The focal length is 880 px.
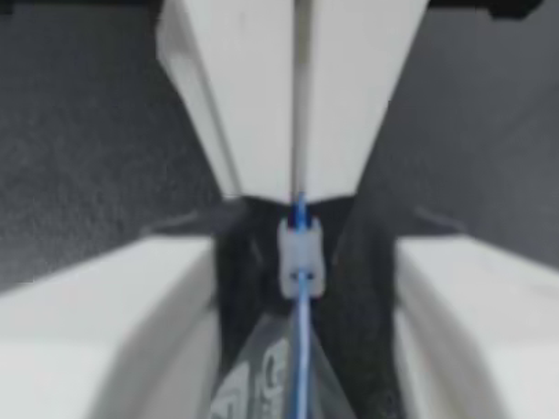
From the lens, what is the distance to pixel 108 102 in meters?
0.361

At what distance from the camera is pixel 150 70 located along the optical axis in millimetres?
371

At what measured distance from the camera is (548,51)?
1.296 feet

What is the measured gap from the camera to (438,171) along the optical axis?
35.9cm

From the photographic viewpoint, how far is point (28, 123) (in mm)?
353

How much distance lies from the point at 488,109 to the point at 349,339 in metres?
0.125

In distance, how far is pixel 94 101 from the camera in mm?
361

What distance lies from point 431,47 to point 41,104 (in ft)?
0.560

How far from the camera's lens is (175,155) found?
0.351 m

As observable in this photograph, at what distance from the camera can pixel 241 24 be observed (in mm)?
154

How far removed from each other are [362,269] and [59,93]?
14.4 cm

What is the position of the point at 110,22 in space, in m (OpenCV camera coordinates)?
(-0.074, -0.081, 0.382)

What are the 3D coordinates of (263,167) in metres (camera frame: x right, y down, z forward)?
(-0.003, -0.008, 0.167)

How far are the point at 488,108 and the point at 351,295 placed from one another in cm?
11.0

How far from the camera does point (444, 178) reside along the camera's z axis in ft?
1.174

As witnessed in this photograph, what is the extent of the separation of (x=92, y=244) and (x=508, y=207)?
0.165 m

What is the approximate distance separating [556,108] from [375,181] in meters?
0.092

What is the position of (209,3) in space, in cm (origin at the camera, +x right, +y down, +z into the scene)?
(-1.2, -3.6, 15.2)
